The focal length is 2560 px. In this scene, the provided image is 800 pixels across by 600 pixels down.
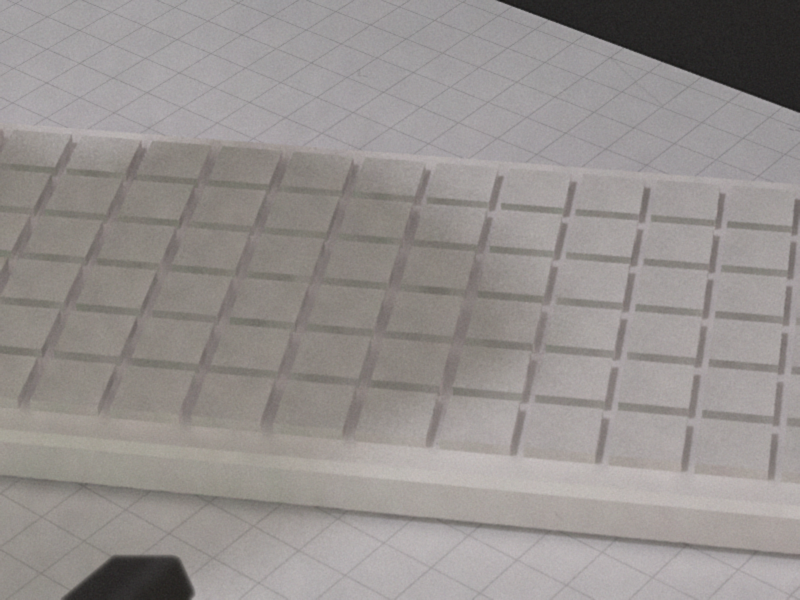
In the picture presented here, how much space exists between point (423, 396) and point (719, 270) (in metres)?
0.09

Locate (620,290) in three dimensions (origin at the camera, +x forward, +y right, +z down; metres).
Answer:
(0.616, 0.053, -0.002)

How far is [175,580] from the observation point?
1.179 ft

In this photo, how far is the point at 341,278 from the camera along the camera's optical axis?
2.043 feet

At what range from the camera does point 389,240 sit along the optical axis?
25.07 inches

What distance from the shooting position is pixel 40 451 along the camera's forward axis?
583 mm

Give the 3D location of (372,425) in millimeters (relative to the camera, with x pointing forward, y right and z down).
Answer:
(577, -6, 28)

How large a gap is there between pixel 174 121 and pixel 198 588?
19.2cm

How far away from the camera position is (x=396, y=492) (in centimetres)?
57.1

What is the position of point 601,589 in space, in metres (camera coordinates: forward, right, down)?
(0.556, 0.044, 0.063)

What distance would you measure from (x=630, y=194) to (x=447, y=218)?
0.05 m

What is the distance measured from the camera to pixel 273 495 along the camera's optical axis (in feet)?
1.90

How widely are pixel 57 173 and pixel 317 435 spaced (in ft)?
0.43

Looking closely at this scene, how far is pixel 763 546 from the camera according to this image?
561mm

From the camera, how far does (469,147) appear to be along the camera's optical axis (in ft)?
2.30

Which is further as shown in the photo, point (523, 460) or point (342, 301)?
point (342, 301)

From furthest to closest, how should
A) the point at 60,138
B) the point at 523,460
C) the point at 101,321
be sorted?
the point at 60,138 → the point at 101,321 → the point at 523,460

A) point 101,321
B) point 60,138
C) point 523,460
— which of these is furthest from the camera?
point 60,138

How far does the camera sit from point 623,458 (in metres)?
0.57

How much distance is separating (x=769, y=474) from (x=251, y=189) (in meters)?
0.17

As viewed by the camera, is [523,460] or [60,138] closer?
[523,460]
